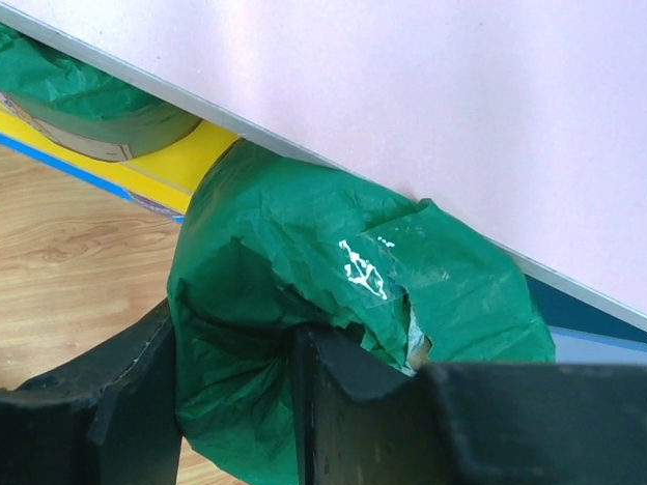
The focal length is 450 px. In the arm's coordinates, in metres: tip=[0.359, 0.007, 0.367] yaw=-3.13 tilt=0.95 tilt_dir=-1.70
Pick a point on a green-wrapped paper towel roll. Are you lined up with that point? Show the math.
Green-wrapped paper towel roll: at (309, 248)
Where the gripper would land if it went straight down: (240, 299)
Offset right in the image: about 0.009 m
Offset up in the image: about 0.015 m
Image right, in the arm's axes = (cos(yaw), sin(yaw)) = (cos(-3.13), sin(-3.13)) = (-1.000, -0.012)
Image up, in the arm's axes = (-sin(yaw), cos(yaw)) = (0.012, -1.000)
Move = offset right * image right + offset up * image up = 0.009 * (-1.000, -0.012) + 0.015 * (0.012, -1.000) = (-0.009, -0.015) m
New position = tip + move = (0.359, 0.007) + (-0.009, -0.015) = (0.350, -0.008) m
Length of the move = sqrt((-0.009)^2 + (-0.015)^2) = 0.017 m
Lined up (within 0.02 m)? 0.017 < 0.02, so yes
